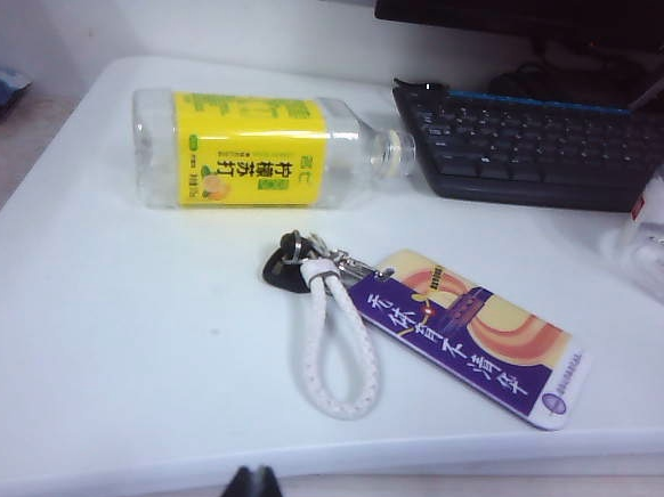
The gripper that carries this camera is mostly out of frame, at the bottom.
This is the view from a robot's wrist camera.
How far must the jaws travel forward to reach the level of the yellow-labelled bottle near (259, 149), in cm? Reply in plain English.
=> 22.2 centimeters from the fingertips.
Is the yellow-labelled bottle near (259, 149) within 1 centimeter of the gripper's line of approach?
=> No.
